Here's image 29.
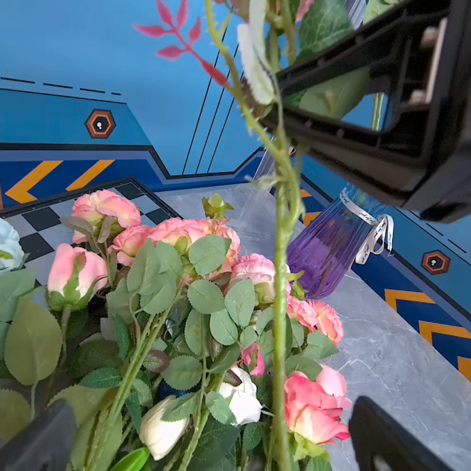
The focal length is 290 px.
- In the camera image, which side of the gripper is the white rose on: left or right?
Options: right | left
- left
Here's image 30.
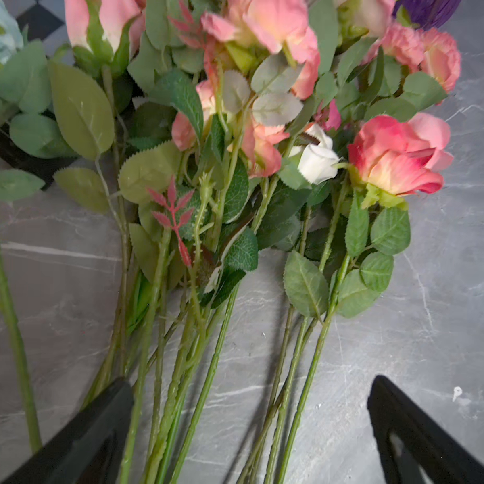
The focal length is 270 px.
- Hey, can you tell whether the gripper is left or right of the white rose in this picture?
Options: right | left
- left
